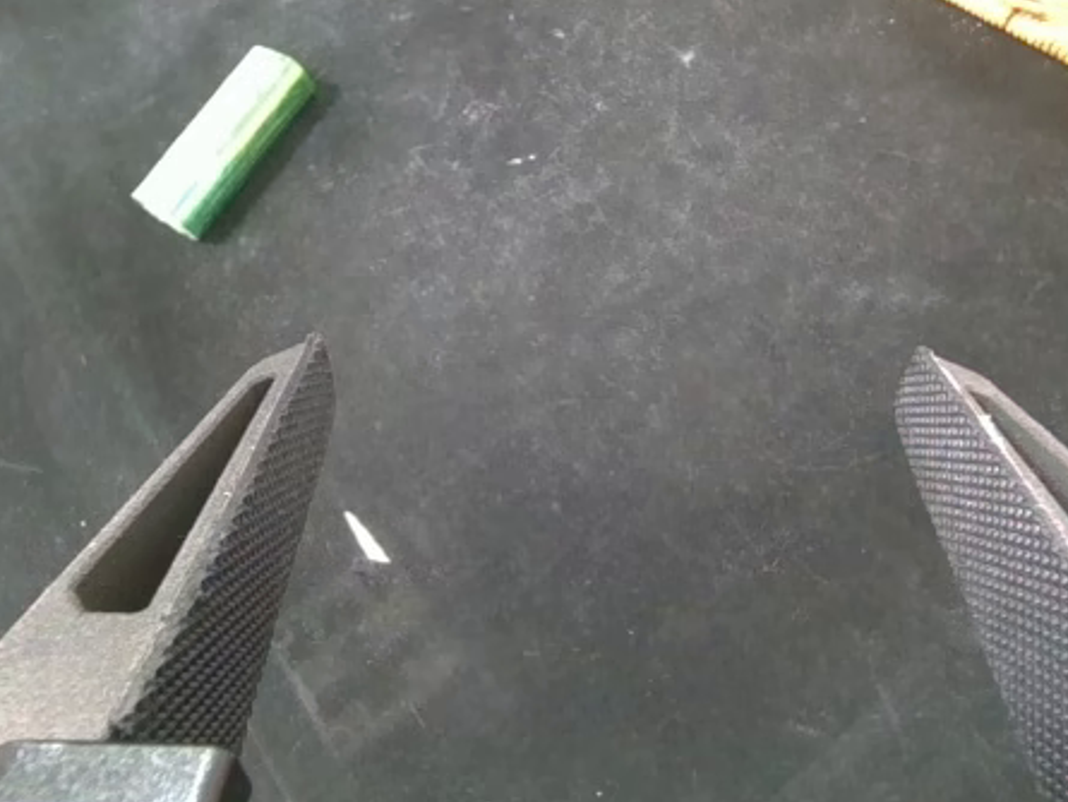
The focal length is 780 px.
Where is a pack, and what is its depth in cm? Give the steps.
Location: (226, 140)
Endpoints: (161, 223), (292, 58)
Apparent span = sqrt((292 - 161)^2 + (223 - 58)^2) = 211 px
Actual span ≈ 8.4 cm
Distance = focal length * actual span / apparent span = 780 * 8.4 / 211 = 31.1 cm
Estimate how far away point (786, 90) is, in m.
0.274
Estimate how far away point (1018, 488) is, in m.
0.099
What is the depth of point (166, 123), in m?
0.337
